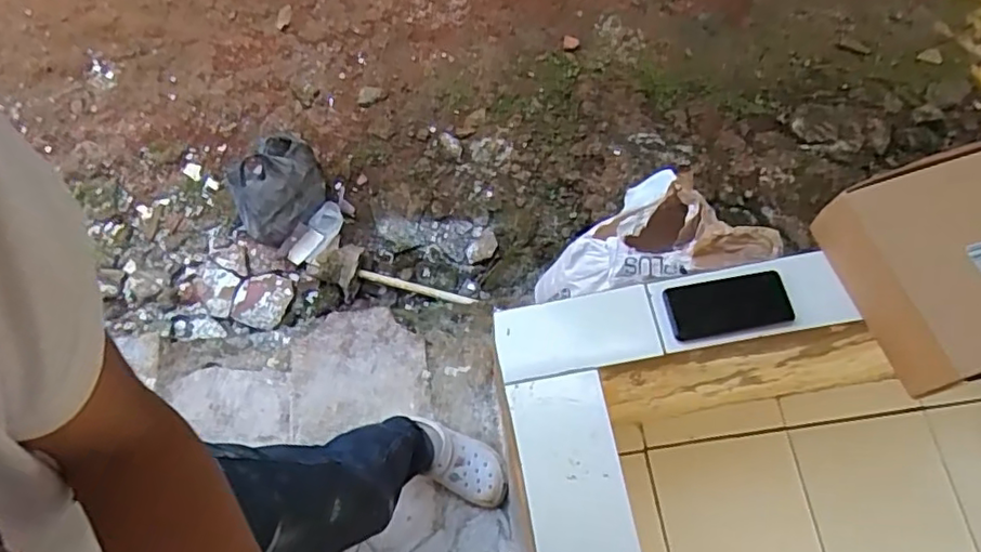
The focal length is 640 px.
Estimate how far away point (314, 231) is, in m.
1.643
